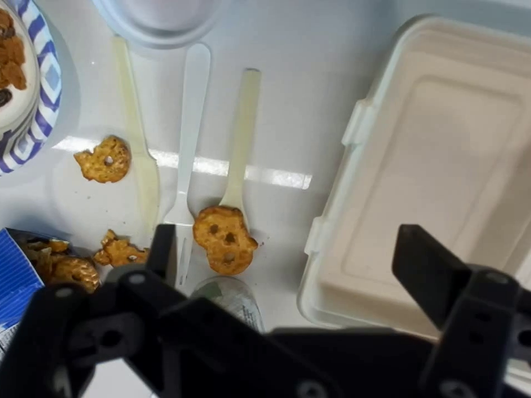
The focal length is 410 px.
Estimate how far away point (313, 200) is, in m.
0.31
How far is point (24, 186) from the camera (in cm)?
32.4
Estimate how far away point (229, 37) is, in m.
0.27
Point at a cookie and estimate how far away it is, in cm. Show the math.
Position in the image: (220, 234)
Edge pixels: (205, 249), (246, 228)
Size in the image = sqrt((246 - 205)**2 + (249 - 228)**2) = 46 px
Actual size ~ 3.6 cm
Distance from the camera = focal length * actual size / size in the image = 410 * 3.6 / 46 = 32.1 cm
